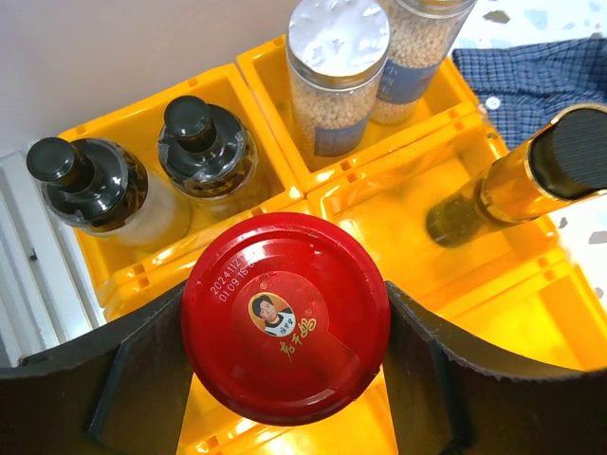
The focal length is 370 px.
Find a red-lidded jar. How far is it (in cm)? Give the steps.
Location: (285, 317)
Edge pixels: (285, 213), (285, 425)
Apparent size = 425 - 213 = 212 px
True size ≈ 6.4 cm
Depth = focal length · true size / apparent size = 370 · 6.4 / 212 = 11.2 cm
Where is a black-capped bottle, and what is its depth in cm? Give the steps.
Location: (96, 185)
Edge pixels: (87, 231), (127, 151)
Apparent size = √((127 - 87)² + (231 - 151)²) = 89 px
True size ≈ 5.5 cm
Depth = focal length · true size / apparent size = 370 · 5.5 / 89 = 22.9 cm
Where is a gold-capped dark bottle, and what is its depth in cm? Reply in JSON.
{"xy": [557, 170], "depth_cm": 16.5}
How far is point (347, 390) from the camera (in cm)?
11.1
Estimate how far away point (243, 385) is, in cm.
11.2
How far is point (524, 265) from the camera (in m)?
0.248
